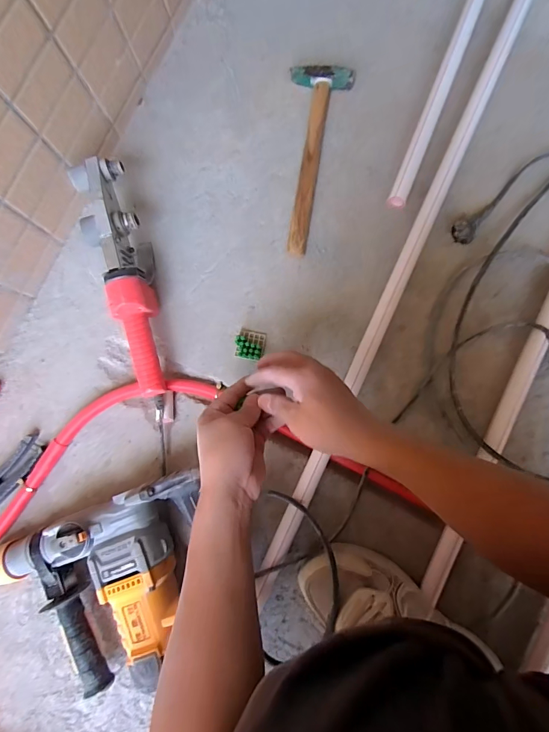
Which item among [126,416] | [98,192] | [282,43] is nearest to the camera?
[98,192]

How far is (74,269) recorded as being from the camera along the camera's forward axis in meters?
0.622

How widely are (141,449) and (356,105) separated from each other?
0.634m

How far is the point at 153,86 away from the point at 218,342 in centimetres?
44.0

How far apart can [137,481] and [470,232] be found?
0.604 metres

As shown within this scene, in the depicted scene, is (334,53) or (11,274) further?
(334,53)

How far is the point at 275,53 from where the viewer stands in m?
0.639

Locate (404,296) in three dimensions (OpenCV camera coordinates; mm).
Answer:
(196, -105, 580)

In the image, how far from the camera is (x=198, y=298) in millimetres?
585

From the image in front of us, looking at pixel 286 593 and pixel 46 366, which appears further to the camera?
pixel 46 366

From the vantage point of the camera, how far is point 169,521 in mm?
547

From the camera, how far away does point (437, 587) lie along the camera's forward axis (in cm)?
49.9

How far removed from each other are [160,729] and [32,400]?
0.471 m

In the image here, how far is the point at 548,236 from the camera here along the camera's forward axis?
22.35 inches

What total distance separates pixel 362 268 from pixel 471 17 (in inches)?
15.56

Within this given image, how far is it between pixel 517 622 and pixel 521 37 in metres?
0.848

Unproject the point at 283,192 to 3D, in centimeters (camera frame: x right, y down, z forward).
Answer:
(1.4, -27.0, 60.0)

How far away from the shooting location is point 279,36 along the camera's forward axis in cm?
63.9

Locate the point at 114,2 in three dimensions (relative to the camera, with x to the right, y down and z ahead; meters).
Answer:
(-0.214, -0.486, 0.512)

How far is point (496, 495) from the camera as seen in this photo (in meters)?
0.349

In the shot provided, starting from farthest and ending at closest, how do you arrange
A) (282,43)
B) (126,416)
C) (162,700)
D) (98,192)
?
1. (282,43)
2. (126,416)
3. (98,192)
4. (162,700)

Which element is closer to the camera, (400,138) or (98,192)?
(98,192)

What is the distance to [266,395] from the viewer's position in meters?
0.435
